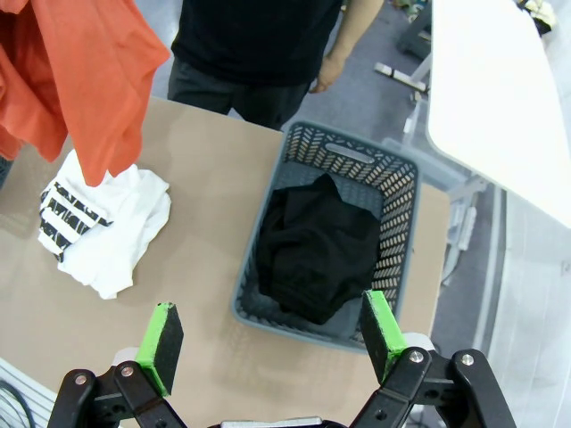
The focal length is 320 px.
Imagine someone sliding the basket at (376,178) over to the black garment at (266,106). Right or left, in the image? -> left
Is the gripper opening of 100 mm wide enough to fit around the black cloth at (318,242)? (Y/N) -> N
From where the camera sits, is the basket at (376,178) farther or closer than the black garment at (266,106)? -> closer
To reach the black garment at (266,106) in this image, which way should the basket at (376,178) go vertically? -> up
To be at the black garment at (266,106), must the black cloth at (318,242) go farther from the camera or closer to it? -> farther
Take the black cloth at (318,242) as the reference point: in the frame, is the black garment at (266,106) up or down from it? -> up
